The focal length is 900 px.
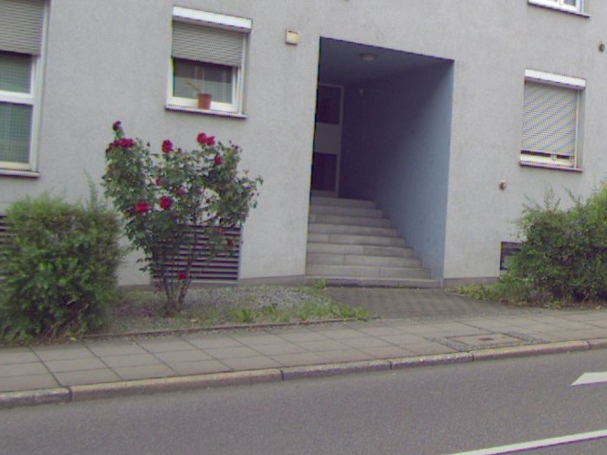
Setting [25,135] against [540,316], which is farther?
[25,135]

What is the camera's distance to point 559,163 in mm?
15755

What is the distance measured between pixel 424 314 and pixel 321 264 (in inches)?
133

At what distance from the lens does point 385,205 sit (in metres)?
16.4

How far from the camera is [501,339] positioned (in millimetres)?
9577

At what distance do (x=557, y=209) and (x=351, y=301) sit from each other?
3528 mm

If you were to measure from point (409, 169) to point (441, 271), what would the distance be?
1958 mm

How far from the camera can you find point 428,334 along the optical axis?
988 cm

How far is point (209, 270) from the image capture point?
13.1 m

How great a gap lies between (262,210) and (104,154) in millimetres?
3063

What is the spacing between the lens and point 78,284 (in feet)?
32.3

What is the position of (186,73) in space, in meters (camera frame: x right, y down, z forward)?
(-1.65, -2.15, 13.12)

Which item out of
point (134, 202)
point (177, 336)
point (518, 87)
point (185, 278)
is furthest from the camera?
point (518, 87)

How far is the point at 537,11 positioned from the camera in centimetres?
1543

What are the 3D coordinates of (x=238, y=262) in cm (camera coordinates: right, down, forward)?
(-91, 47, 1332)

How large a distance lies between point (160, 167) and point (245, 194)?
1131 mm

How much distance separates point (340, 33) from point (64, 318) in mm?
6247

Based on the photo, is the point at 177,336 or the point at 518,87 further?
the point at 518,87

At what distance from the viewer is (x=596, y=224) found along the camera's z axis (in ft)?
41.8

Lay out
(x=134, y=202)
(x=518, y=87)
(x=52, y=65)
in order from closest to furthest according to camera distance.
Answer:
(x=134, y=202)
(x=52, y=65)
(x=518, y=87)

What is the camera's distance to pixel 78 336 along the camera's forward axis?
952cm

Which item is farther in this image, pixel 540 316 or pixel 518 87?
pixel 518 87

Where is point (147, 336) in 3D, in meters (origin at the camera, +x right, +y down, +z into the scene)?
(-1.59, 1.09, 9.63)
